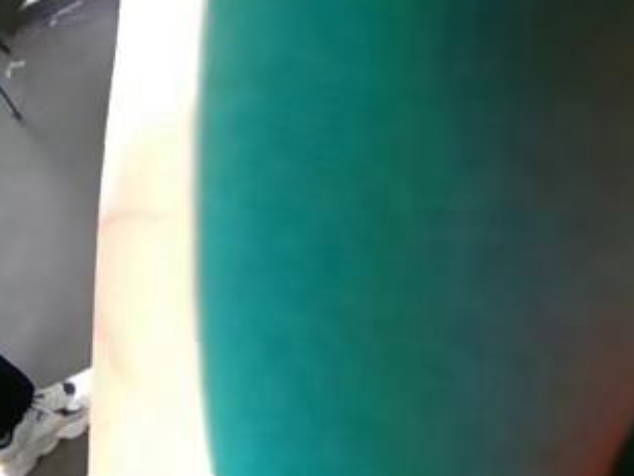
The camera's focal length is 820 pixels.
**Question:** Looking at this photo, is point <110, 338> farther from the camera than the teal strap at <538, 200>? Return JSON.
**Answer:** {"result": true}

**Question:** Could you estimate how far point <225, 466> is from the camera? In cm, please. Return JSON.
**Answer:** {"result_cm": 6.1}

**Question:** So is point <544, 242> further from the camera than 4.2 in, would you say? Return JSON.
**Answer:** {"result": false}

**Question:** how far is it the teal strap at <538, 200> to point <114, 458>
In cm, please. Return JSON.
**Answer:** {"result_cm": 31.1}

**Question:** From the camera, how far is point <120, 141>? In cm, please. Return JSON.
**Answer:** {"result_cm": 47.9}

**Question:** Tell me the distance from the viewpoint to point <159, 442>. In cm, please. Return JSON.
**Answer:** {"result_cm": 33.2}

